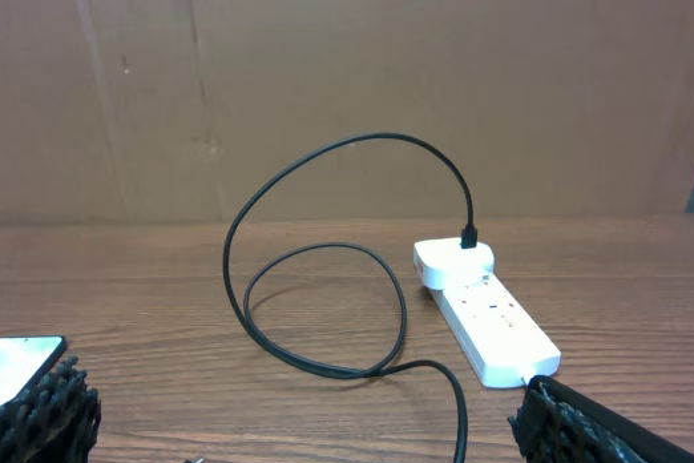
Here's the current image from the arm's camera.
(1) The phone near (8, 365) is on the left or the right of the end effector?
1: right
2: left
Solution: 2
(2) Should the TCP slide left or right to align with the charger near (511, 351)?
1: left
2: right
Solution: 2
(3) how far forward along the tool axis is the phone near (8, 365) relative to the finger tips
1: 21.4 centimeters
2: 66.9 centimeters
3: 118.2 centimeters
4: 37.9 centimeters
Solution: 1
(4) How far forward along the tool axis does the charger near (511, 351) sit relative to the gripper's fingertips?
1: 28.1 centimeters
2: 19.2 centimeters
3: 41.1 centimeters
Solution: 2
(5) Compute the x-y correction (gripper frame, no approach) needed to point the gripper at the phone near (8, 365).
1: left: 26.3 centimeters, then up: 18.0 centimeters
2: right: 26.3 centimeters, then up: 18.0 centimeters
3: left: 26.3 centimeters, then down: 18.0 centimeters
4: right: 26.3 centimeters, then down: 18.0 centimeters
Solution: 3
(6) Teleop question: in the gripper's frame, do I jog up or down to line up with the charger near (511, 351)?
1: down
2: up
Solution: 1
